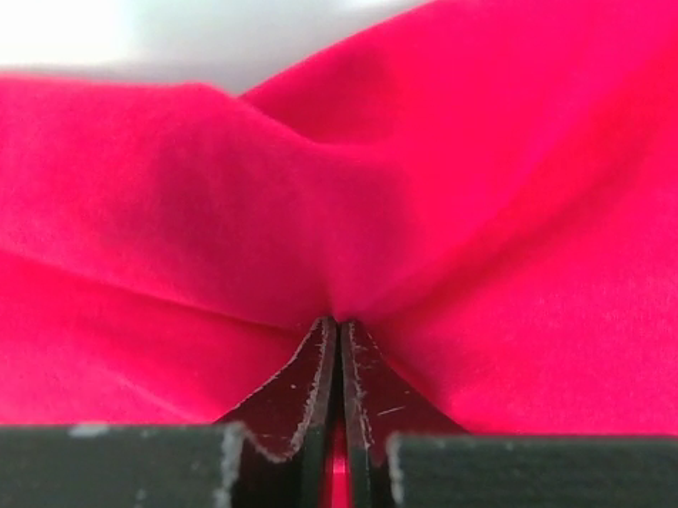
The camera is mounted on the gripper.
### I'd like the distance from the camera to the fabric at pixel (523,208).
Looks like 13.4 centimeters.

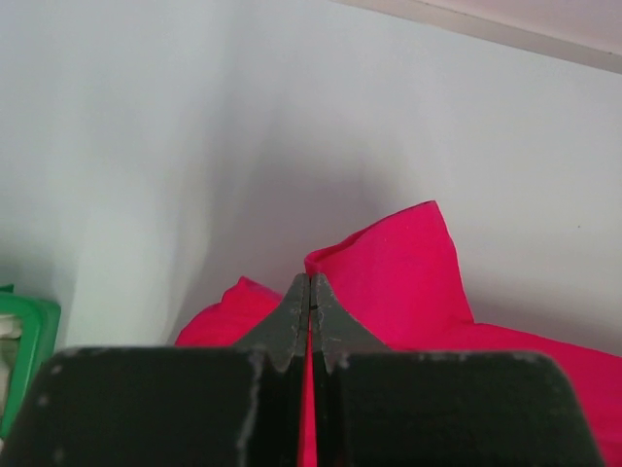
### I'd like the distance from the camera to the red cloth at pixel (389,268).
Looks like 25.1 centimeters.

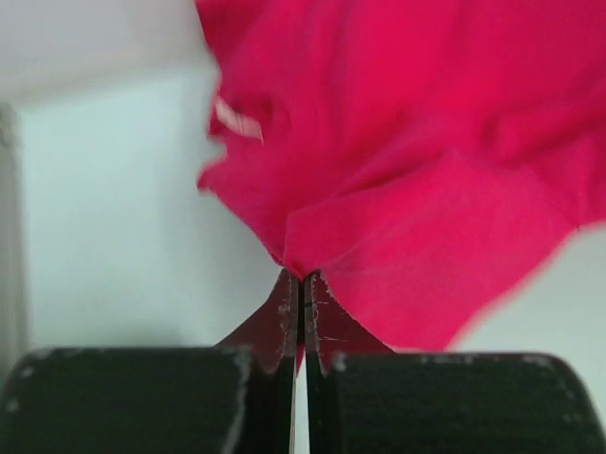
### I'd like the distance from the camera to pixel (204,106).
Looks like 43.8 centimeters.

